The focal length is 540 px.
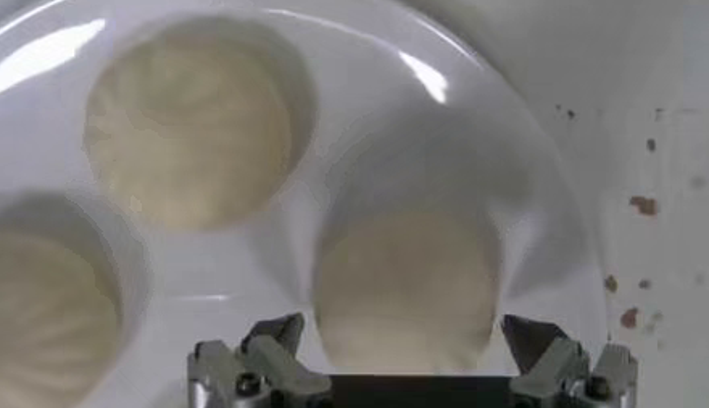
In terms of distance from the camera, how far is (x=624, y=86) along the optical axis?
25.6 centimetres

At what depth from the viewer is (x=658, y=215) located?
0.259 metres

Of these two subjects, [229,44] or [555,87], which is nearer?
[229,44]

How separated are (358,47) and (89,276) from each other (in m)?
0.151

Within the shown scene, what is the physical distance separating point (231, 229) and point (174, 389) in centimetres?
7.6

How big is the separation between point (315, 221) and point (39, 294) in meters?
0.119

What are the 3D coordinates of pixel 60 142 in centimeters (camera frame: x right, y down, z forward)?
(-12.4, -2.6, 23.0)

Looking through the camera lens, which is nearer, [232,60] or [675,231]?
[232,60]

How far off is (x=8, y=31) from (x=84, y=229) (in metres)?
0.084

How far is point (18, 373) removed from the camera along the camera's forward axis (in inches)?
8.83

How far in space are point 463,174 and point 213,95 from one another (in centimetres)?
11.5

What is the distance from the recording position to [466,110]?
0.760ft

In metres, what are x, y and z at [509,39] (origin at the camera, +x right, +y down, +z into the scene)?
(0.074, -0.078, 0.251)

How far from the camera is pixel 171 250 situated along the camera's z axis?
0.240 meters

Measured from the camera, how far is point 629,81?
0.256 m

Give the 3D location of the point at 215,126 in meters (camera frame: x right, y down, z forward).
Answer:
(-0.060, -0.033, 0.234)

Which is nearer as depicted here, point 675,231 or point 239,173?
point 239,173

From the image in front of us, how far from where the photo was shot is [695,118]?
0.849 feet

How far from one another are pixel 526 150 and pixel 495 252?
0.048 meters

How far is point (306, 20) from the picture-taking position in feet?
0.735

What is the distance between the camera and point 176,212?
0.767ft
